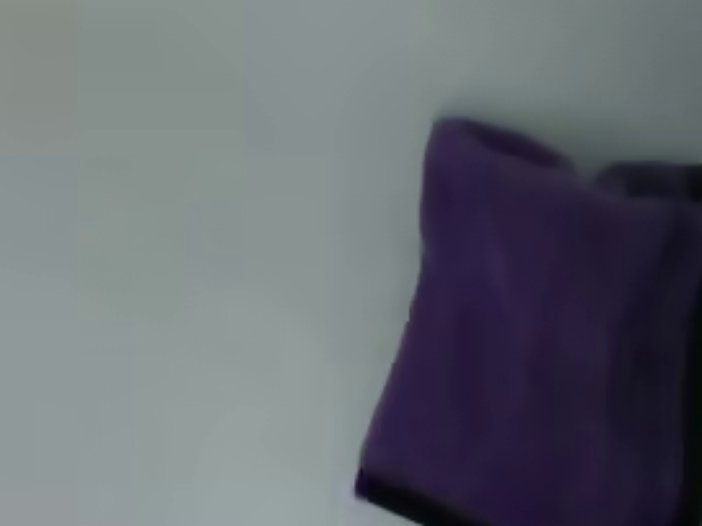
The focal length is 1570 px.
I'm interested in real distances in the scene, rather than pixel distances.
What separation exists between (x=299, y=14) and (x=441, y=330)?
0.10 m

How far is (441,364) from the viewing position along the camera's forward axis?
44.0cm

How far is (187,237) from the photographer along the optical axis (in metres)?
0.46

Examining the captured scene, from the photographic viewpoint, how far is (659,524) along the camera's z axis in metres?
0.44

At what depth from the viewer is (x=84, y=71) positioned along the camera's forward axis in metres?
0.46

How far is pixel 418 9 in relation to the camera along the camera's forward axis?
45.2 cm

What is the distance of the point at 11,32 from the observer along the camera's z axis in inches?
17.93

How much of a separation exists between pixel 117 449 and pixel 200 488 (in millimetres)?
27

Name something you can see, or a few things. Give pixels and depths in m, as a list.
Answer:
- rag (563, 361): 0.437 m

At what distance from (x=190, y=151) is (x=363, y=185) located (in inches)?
2.00

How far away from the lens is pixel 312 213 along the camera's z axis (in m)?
0.46

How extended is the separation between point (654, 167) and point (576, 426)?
7.9 cm

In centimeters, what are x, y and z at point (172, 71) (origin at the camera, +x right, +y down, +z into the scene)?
(-5.1, -5.5, 45.5)

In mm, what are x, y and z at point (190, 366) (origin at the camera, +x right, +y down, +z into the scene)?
(-47, 30, 458)

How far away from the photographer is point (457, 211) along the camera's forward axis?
0.44 meters
